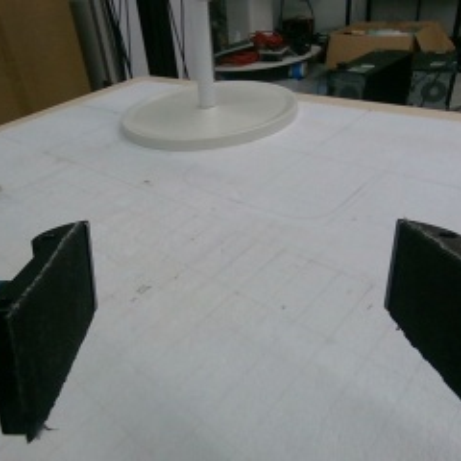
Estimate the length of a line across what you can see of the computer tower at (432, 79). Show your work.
Physical size ≈ 15.3 cm
Endpoints: (411, 76), (454, 82)
Size in pixels = √((454 − 411)² + (82 − 76)²) = 43 px
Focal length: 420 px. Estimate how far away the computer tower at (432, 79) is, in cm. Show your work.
Distance = focal length × physical size ÷ size in pixels = 420 × 15.3 ÷ 43 = 149.4 cm
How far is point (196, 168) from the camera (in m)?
0.387
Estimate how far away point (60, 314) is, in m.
0.084
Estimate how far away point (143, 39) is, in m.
1.480
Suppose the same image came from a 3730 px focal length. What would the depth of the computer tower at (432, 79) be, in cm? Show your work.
Distance = focal length × physical size ÷ size in pixels = 3730 × 15.3 ÷ 43 = 1327.2 cm
